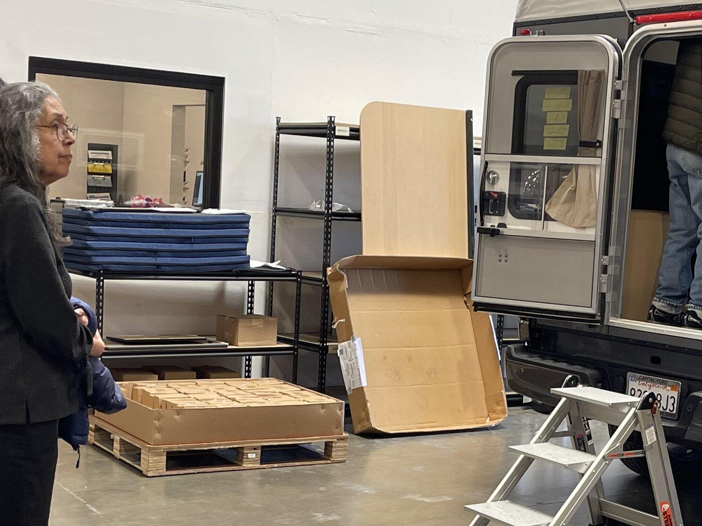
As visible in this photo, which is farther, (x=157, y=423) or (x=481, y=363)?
(x=481, y=363)

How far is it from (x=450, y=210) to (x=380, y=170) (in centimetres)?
62

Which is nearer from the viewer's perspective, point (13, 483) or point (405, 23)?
point (13, 483)

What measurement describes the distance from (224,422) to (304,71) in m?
3.30

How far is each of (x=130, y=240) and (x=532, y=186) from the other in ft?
9.35

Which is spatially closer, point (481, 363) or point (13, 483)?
point (13, 483)

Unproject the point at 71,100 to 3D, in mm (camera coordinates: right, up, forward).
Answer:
(-1850, 1083, 8212)

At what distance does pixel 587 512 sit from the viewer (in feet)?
19.9

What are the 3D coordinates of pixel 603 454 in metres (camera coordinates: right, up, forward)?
(1.08, -0.82, 4.97)

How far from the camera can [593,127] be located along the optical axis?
566cm

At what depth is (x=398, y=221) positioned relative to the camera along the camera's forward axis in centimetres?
825

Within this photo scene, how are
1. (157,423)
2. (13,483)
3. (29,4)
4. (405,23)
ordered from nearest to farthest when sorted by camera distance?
(13,483) < (157,423) < (29,4) < (405,23)

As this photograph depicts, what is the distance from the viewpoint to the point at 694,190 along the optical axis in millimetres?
5505

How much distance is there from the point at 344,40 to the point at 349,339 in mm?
2515

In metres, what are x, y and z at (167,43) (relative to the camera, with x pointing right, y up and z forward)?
(-1.25, 1.50, 8.41)

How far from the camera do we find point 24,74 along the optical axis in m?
7.97

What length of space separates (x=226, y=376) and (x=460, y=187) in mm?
2132

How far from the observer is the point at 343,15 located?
29.9 ft

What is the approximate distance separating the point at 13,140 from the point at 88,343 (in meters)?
0.56

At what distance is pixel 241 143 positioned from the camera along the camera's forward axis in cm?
878

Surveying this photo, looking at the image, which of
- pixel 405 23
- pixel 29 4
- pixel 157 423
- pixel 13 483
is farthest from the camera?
pixel 405 23

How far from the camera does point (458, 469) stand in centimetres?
693

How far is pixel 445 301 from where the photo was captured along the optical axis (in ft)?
27.8
